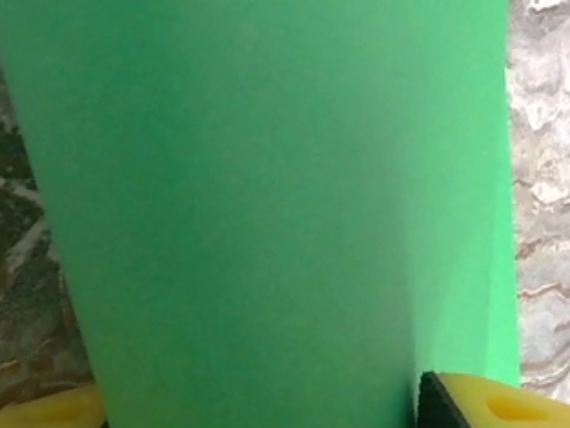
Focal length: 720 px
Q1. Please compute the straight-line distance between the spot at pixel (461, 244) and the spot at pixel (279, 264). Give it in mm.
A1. ~50 millimeters

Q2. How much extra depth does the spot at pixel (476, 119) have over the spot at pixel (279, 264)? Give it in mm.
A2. ~39 millimeters

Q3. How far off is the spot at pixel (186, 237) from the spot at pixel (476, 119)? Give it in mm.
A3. ~63 millimeters

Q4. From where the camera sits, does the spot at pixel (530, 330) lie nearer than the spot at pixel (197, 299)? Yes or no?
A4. no

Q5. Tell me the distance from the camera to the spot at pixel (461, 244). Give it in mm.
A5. ~114 millimeters

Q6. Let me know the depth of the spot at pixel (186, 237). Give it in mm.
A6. ~66 millimeters

